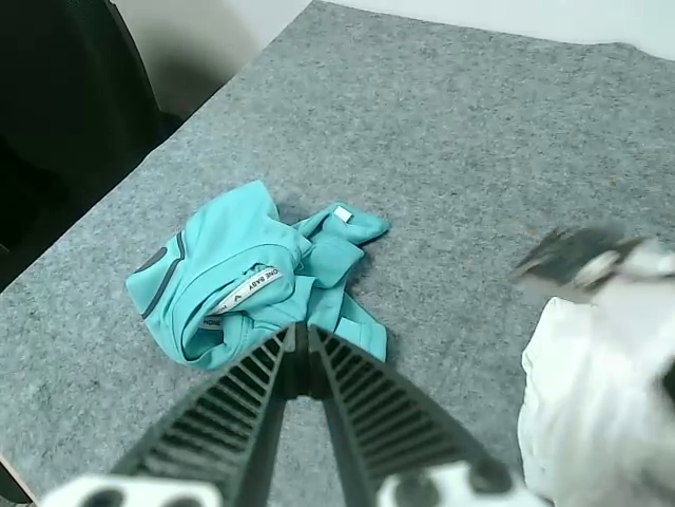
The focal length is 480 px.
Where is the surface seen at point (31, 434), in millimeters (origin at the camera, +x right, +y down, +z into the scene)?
(-224, 132, 350)

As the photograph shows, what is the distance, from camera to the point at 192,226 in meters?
0.381

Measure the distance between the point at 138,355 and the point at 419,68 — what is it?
0.389 m

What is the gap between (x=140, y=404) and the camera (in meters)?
0.346

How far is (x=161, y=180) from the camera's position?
0.480 meters

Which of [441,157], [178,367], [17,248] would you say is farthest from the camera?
[17,248]

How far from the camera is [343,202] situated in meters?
0.419

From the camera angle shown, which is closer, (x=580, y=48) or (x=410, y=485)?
(x=410, y=485)

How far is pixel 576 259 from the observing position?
192 millimetres

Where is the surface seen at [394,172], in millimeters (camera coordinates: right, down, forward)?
(54, -74, 428)

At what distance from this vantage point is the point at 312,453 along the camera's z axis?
0.999 feet

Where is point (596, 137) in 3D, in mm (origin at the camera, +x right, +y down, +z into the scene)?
(221, -99, 405)

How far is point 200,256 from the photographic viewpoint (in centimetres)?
35.0

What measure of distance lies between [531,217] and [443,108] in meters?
0.152

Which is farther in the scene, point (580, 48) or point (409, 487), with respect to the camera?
point (580, 48)

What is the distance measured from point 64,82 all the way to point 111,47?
12.0cm

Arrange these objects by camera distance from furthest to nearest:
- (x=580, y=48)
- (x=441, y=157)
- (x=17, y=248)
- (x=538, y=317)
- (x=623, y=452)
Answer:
(x=17, y=248) > (x=580, y=48) > (x=441, y=157) > (x=538, y=317) > (x=623, y=452)

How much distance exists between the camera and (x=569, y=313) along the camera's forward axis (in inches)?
12.09

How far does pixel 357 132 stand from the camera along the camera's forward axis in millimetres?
467

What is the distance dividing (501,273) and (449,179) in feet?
0.334

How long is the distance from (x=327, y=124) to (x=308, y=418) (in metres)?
0.292

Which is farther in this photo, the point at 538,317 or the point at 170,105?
the point at 170,105

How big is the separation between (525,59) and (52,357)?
511 millimetres
